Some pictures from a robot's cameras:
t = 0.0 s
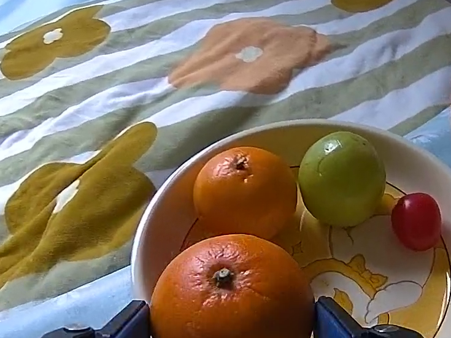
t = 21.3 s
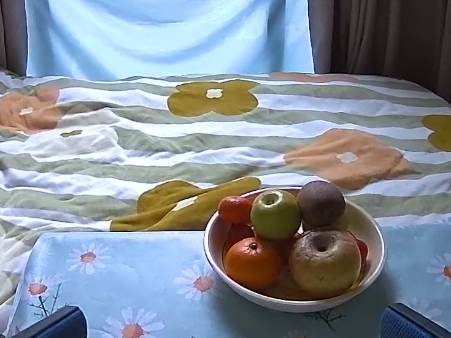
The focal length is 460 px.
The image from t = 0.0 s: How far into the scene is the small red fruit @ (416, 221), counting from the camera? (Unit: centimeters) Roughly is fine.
25 centimeters
